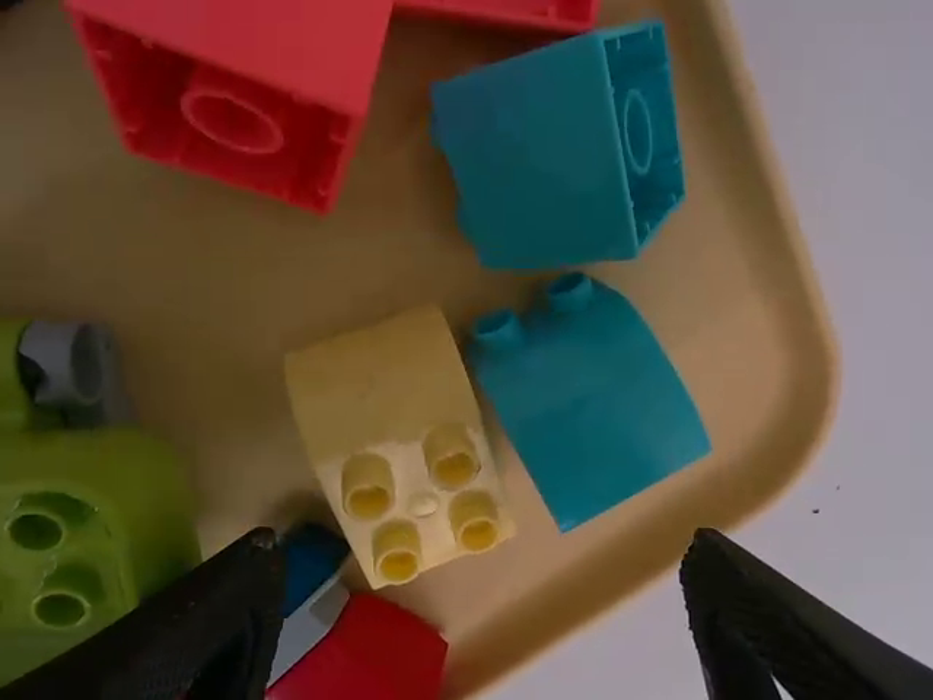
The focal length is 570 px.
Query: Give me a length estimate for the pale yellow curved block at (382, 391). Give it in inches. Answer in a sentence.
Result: In real life, the pale yellow curved block at (382, 391) is about 2.0 in long.
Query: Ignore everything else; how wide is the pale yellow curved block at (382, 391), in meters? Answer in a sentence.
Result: To grasp the pale yellow curved block at (382, 391), the gripper must open about 0.031 m.
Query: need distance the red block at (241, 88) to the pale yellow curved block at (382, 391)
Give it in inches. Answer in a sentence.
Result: The actual distance between the red block at (241, 88) and the pale yellow curved block at (382, 391) is close to 2.1 in.
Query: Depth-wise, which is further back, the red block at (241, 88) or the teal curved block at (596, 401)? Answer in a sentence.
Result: Of the red block at (241, 88) and the teal curved block at (596, 401), the more distant from the viewpoint is the teal curved block.
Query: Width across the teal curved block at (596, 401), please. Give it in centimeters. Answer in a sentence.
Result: The real width of the teal curved block at (596, 401) is roughly 3.3 cm.
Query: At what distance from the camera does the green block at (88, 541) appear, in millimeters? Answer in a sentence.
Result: The z-distance from the camera to the green block at (88, 541) is 85 mm.
